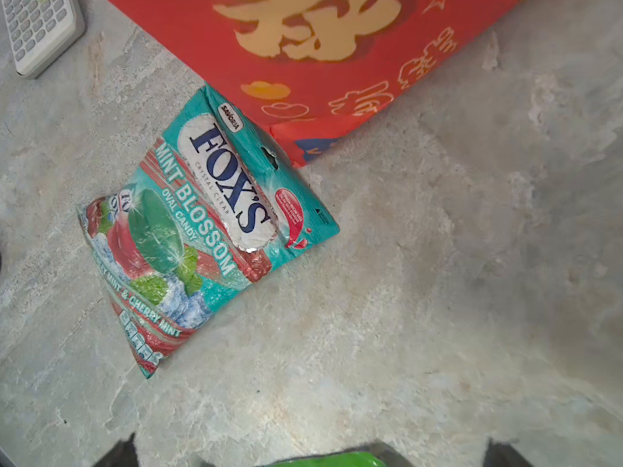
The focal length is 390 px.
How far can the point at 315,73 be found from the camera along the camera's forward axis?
0.168m

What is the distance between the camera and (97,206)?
27.7cm

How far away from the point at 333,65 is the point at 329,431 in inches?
7.17

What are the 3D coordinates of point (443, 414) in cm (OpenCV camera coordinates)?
(6.9, 8.9, 20.3)

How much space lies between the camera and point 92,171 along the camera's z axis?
328 millimetres

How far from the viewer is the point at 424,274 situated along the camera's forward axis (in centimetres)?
21.7

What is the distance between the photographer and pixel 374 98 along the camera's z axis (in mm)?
195

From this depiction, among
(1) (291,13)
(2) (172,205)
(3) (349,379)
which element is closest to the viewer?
(1) (291,13)

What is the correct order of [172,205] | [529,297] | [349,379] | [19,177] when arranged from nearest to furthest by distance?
[529,297]
[349,379]
[172,205]
[19,177]

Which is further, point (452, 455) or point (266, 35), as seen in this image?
point (452, 455)

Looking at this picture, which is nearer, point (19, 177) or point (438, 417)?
point (438, 417)

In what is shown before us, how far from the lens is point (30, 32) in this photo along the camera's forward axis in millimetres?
361

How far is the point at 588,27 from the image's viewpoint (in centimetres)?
20.5

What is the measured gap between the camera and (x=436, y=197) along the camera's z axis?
8.69 inches

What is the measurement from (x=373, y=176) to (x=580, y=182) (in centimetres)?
10.6

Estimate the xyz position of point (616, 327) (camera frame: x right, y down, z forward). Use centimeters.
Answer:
(14.2, 4.1, 18.1)

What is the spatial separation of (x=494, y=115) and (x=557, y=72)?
3.6 cm

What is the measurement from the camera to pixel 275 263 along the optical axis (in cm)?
23.2

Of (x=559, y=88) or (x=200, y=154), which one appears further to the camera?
(x=200, y=154)

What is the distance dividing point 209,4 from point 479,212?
159mm

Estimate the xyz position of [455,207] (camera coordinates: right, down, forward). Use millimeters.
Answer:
(79, -13, 216)

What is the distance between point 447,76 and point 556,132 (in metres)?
0.065

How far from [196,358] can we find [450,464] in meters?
0.166
